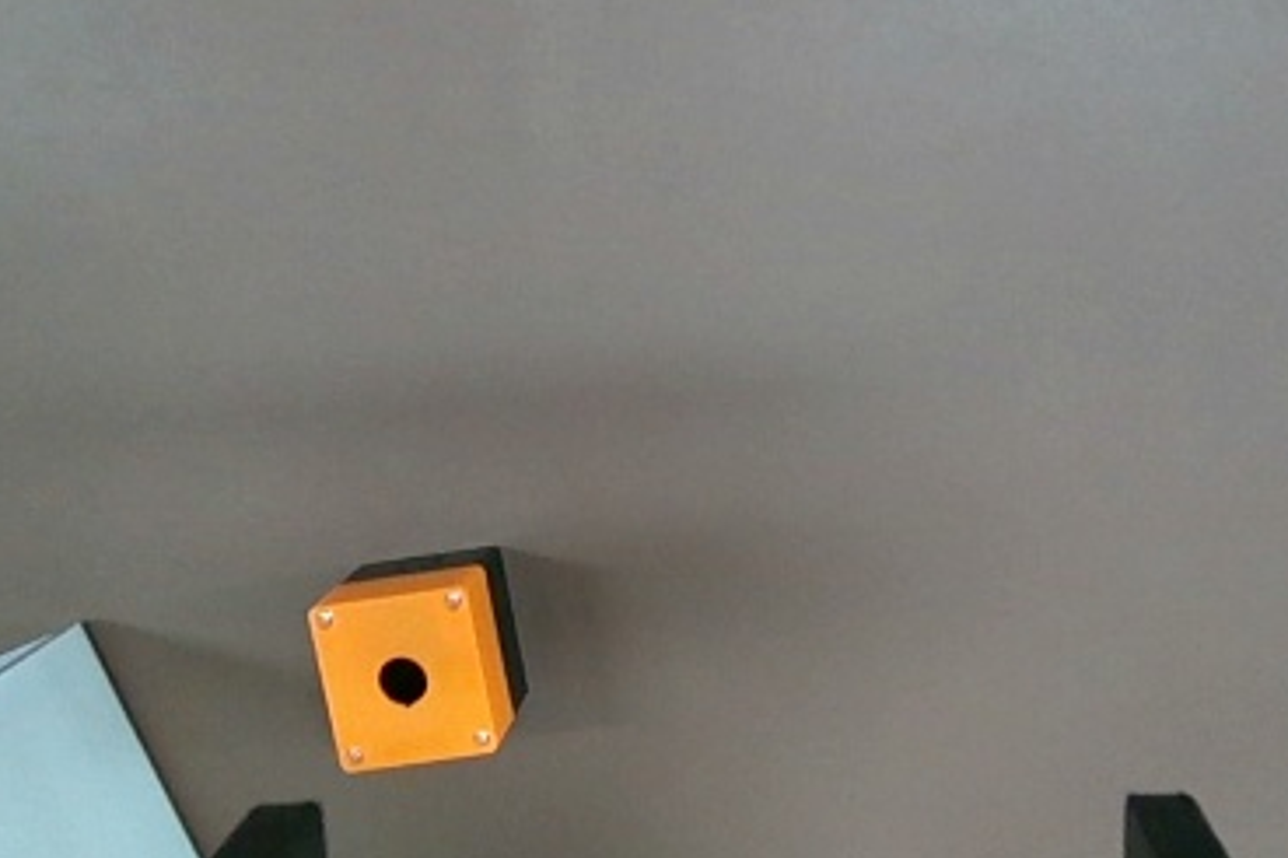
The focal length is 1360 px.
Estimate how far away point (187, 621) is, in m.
0.655
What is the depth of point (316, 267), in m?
0.631
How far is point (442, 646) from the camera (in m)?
0.591
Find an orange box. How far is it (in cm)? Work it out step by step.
Location: (414, 642)
Opposite edges: (402, 563), (435, 760)
Apparent span = sqrt((435 - 402)^2 + (760 - 563)^2) = 200 px
Physical span: about 8.9 cm
Depth = focal length * physical span / apparent span = 1360 * 8.9 / 200 = 60.5 cm
